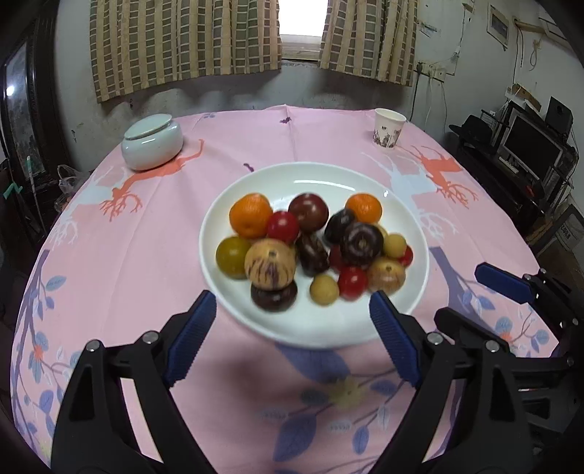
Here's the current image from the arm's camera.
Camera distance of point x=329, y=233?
233 mm

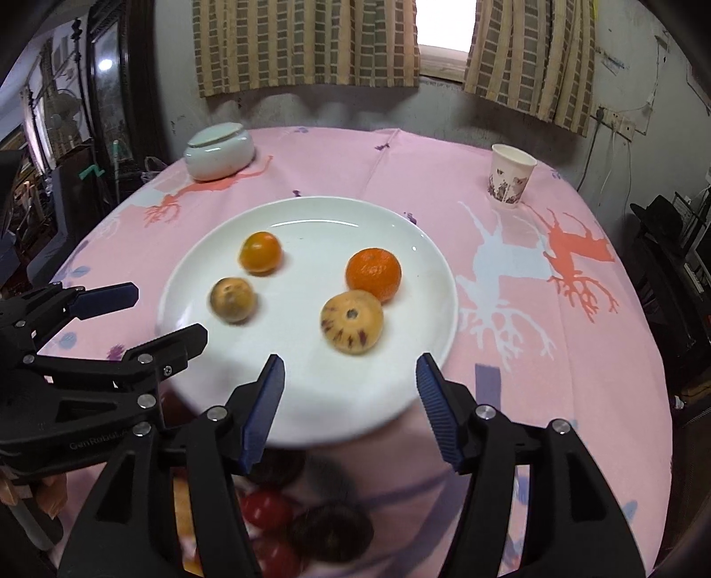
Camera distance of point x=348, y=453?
159 mm

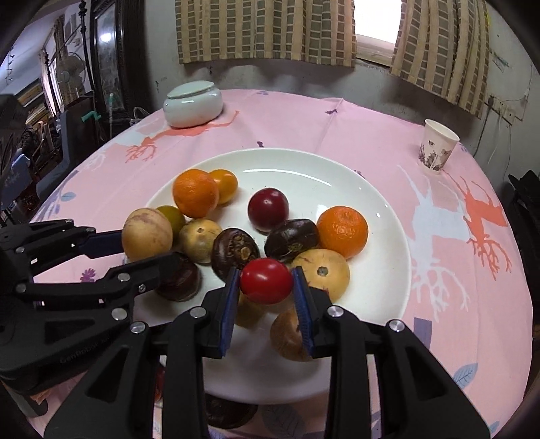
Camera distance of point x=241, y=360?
124 mm

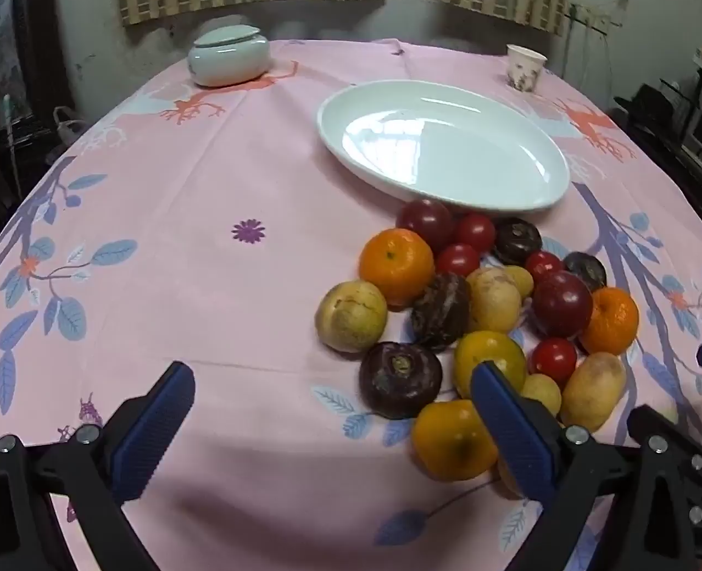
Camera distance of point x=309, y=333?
189 mm

